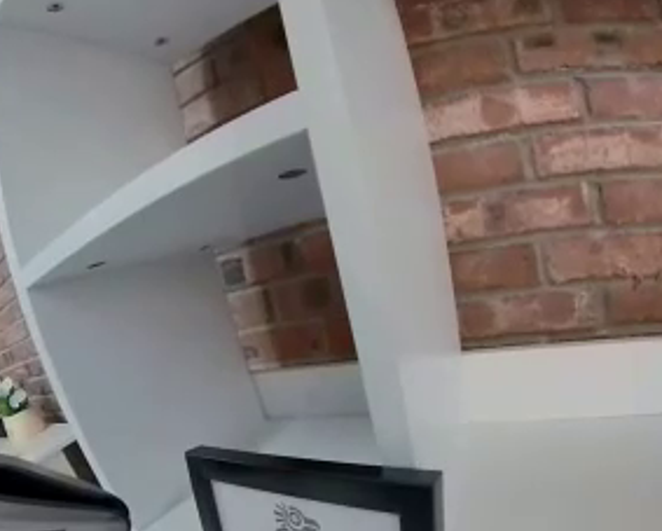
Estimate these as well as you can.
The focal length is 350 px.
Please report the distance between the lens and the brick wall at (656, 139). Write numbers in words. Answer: thirty-two centimetres
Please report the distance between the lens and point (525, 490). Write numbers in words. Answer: twenty-one centimetres
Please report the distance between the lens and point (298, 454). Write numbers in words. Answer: thirty-three centimetres
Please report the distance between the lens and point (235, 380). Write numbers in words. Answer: forty-two centimetres
